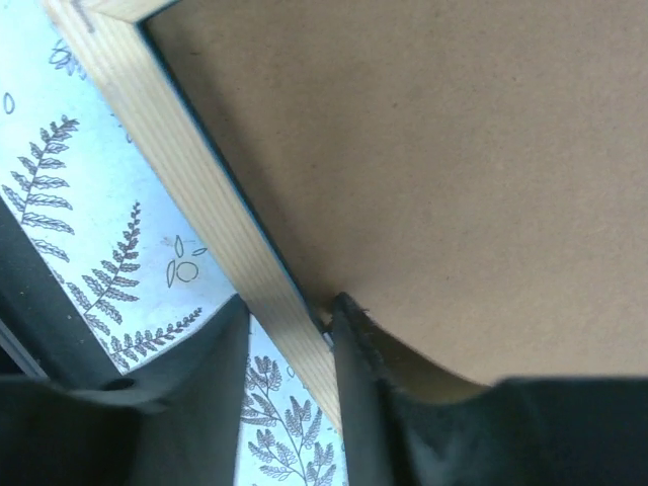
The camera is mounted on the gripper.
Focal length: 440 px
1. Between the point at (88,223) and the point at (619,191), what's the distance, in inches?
6.9 in
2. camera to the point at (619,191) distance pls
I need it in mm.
157 mm
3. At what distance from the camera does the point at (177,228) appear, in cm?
13.4 cm
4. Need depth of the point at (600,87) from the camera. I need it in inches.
5.4 in
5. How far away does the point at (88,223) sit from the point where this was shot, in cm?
12.6 cm
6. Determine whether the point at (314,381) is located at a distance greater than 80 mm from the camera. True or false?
true
